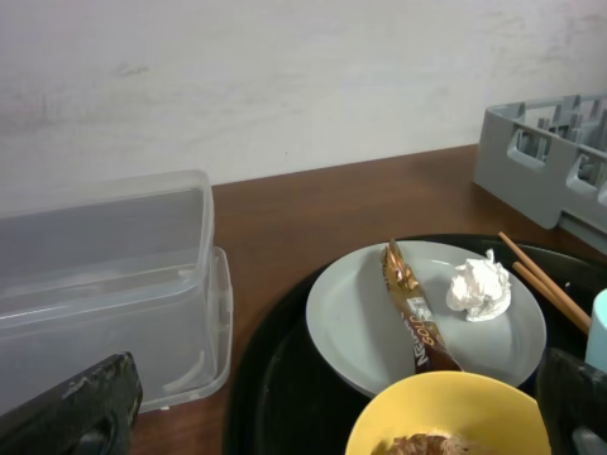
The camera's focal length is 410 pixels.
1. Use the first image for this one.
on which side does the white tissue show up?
right
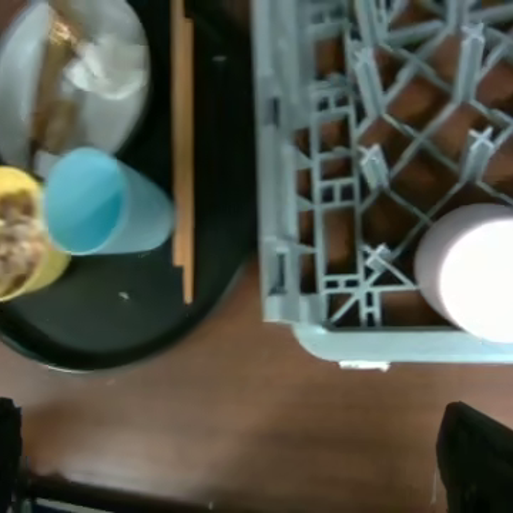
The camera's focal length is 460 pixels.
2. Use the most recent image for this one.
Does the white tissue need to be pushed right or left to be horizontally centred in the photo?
right
